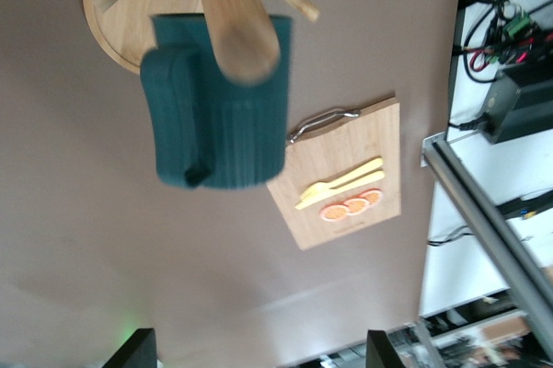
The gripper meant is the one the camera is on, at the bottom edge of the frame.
the move, not forward, that aims the claw at the cup at (220, 111)?
A) 24 mm to the right and 116 mm up
B) 24 mm to the right and 116 mm down
C) 24 mm to the left and 116 mm down
D) 24 mm to the left and 116 mm up
D
Ignoring left-right and up-down, how far ahead of the fingers along the approach axis is the cup at (220, 111)?
A) 41 mm
B) 192 mm
C) 89 mm
D) 19 mm
A
